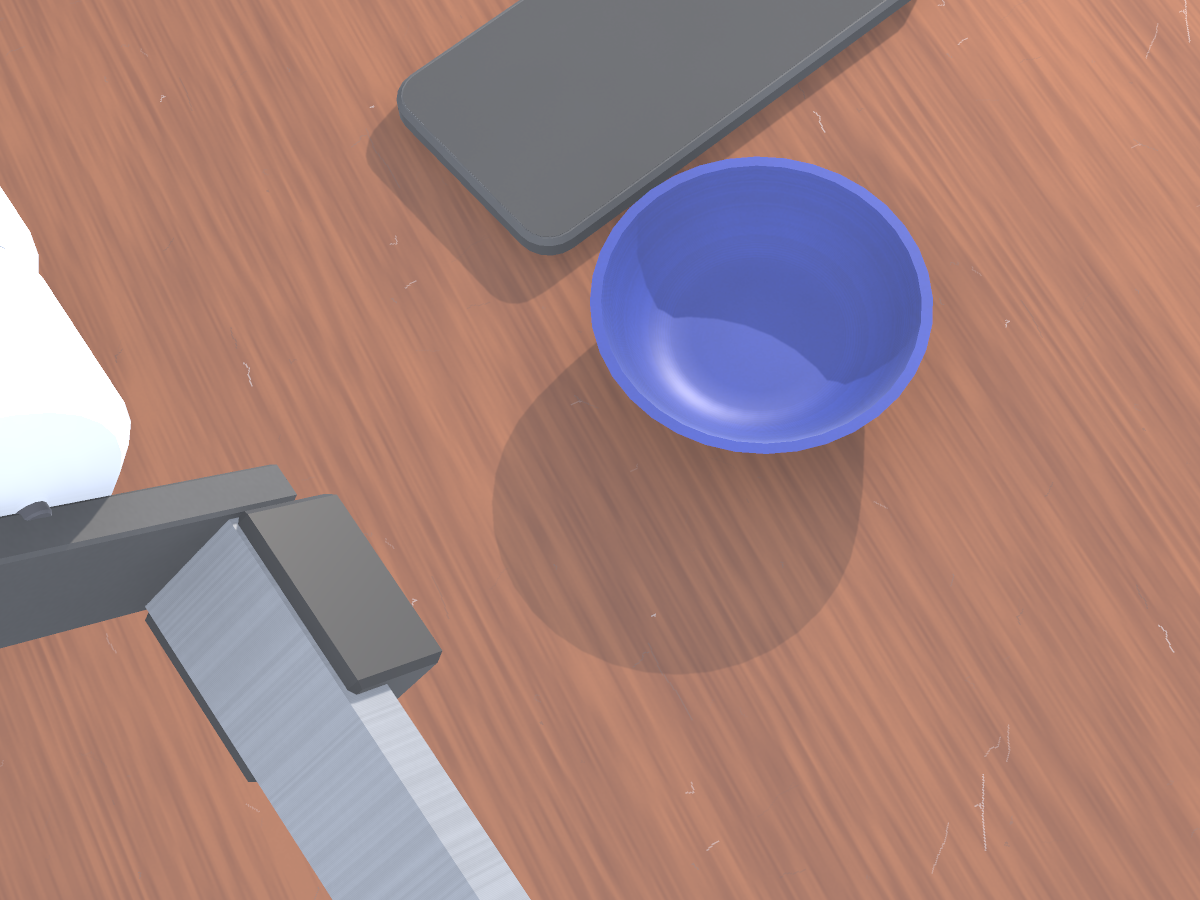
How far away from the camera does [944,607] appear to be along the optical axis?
529mm

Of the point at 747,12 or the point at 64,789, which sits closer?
the point at 64,789

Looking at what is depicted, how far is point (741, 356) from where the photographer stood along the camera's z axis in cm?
55.8

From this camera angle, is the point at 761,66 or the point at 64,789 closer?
the point at 64,789

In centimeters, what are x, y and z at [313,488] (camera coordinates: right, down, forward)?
(-7.7, 1.0, 54.9)

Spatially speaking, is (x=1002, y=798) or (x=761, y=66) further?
(x=761, y=66)

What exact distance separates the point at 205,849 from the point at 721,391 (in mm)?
180

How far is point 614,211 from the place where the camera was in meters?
0.58

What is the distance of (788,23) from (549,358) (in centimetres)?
12.7

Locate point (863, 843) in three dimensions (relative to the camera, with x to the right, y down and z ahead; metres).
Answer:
(0.065, 0.097, 0.503)

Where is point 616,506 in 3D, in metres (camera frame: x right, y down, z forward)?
(0.004, 0.015, 0.544)

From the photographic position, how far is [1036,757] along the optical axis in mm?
511

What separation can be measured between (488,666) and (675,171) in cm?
15.7

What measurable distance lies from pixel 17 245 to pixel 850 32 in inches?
15.86

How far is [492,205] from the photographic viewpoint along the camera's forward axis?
0.58 metres

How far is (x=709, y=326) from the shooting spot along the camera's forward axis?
1.846ft

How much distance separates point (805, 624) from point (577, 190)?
14.2cm

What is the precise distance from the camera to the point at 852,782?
509 mm

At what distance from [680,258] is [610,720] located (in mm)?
133

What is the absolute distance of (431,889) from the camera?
252 mm

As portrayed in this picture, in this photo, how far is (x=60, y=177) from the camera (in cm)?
59.5
